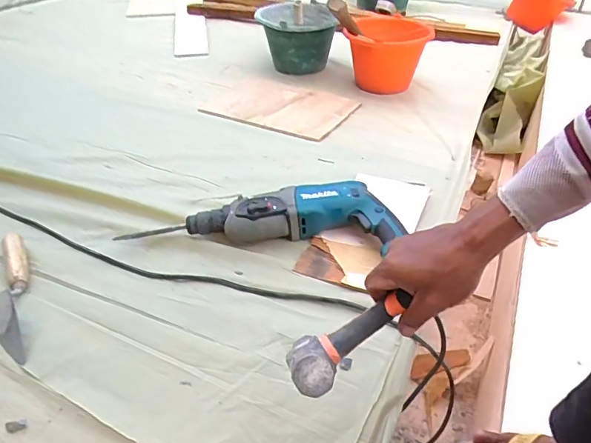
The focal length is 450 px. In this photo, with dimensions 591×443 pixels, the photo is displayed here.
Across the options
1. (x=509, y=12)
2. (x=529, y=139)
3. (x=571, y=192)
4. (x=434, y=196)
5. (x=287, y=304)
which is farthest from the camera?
(x=509, y=12)

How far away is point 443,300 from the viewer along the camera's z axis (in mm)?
422

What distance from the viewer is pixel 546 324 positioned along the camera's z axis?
69.2 centimetres

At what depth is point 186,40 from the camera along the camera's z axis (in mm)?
1852

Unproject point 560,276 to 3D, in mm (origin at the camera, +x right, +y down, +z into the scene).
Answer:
(389, 81, 662)

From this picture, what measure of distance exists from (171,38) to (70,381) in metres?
1.537

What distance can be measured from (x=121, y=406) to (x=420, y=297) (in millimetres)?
413

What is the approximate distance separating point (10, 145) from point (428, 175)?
1020 mm

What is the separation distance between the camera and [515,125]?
5.305 feet

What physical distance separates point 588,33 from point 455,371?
5.063 ft

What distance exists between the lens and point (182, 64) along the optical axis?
1.613 m

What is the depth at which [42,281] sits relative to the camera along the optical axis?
2.532 feet

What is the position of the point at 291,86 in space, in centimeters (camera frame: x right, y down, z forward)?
(-1.2, -42.0, 140.5)

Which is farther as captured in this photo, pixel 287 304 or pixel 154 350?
pixel 287 304

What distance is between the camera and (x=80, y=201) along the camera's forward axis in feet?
3.065

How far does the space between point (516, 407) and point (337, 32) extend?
4.769ft

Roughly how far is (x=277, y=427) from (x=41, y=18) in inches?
83.93

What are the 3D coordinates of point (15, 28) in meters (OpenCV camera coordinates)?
(-1.173, -0.810, 1.900)

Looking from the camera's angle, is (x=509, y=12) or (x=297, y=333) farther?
(x=509, y=12)

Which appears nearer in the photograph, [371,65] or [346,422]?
[346,422]

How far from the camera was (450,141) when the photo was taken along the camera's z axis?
1.178 meters

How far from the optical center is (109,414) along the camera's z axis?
579 millimetres

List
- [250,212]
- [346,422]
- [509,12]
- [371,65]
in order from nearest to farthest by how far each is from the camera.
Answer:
[346,422] < [250,212] < [371,65] < [509,12]
